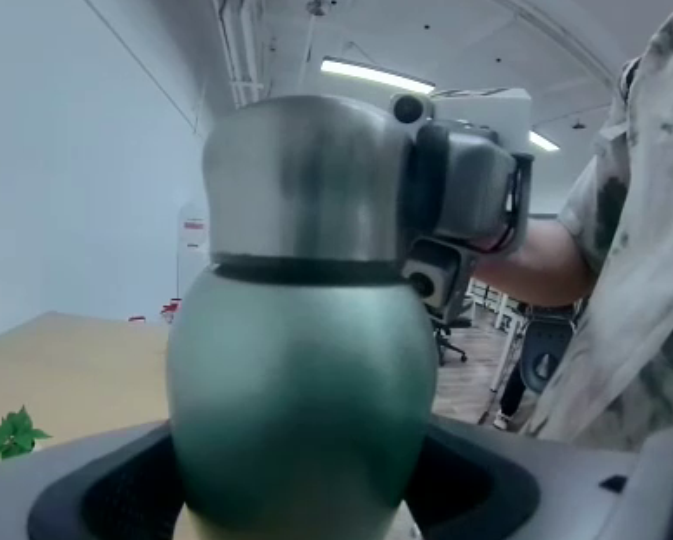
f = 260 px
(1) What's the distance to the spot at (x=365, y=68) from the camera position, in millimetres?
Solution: About 2635 mm
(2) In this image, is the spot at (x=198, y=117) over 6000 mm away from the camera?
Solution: No
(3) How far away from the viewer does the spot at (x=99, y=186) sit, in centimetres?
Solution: About 112.7 cm
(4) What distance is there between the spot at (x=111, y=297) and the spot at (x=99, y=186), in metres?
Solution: About 0.710 m
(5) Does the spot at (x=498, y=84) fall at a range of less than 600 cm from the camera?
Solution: Yes
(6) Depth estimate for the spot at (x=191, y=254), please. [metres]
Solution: About 2.649 m
